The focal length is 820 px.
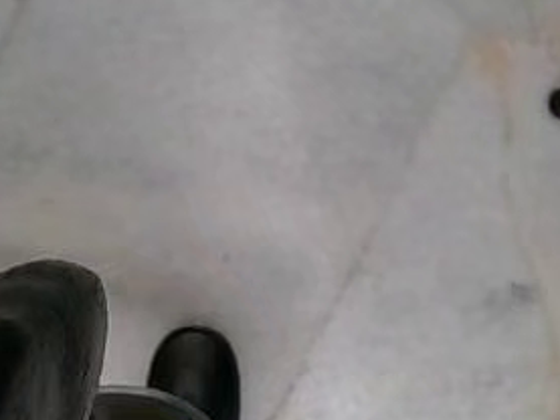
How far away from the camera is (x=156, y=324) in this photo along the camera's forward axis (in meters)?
0.63

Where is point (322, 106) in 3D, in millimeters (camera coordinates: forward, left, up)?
(634, -32, 80)

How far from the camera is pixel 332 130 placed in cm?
63.4

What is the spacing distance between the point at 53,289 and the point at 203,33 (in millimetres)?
565

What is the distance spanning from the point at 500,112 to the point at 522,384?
0.21 meters

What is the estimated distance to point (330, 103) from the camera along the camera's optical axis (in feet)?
2.08

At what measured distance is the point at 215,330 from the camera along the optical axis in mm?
627

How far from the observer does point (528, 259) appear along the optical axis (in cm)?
63.4

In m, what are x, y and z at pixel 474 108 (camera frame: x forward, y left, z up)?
(0.638, -0.150, 0.079)

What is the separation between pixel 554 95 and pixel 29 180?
1.347ft

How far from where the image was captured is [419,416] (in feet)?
2.06

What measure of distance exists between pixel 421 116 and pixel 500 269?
13.3 cm

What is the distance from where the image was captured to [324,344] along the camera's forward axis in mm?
628

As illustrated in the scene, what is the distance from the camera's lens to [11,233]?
0.62m

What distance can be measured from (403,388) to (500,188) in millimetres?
171

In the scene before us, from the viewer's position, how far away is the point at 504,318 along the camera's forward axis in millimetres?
632

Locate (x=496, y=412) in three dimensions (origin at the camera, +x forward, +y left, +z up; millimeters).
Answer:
(629, -165, -156)

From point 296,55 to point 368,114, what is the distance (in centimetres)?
7.3
